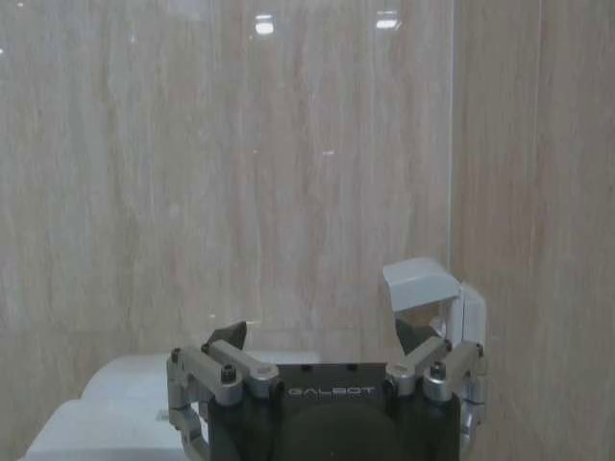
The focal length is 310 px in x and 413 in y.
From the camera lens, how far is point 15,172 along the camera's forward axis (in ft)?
2.196

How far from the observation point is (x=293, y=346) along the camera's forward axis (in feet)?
2.220

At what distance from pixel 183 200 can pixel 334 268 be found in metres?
0.336

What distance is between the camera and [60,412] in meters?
0.463

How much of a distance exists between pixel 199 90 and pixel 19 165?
41.7 centimetres

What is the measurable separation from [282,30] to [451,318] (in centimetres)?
50.6

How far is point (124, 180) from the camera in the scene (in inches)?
25.85

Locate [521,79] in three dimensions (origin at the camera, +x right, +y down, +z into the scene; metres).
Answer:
(0.276, -0.154, 0.411)

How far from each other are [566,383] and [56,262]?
911 millimetres

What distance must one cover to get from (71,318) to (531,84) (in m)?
0.911

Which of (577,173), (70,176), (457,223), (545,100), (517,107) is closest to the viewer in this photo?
(577,173)

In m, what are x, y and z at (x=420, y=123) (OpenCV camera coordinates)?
(0.216, -0.166, 0.622)

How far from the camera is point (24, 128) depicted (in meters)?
0.660

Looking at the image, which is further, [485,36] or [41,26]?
[41,26]

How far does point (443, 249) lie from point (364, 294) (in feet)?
0.574

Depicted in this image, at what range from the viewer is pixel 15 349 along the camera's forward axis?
2.319 ft

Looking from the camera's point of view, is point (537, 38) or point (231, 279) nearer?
point (537, 38)

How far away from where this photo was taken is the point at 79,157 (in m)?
0.657

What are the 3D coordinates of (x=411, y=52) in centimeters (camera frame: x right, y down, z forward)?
(19.5, -26.8, 61.0)

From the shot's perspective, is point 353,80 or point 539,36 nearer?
point 539,36

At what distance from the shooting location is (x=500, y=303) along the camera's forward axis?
464 millimetres

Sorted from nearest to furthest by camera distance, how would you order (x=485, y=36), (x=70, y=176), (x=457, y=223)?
(x=485, y=36) → (x=457, y=223) → (x=70, y=176)

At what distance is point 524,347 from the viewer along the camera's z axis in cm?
41.0
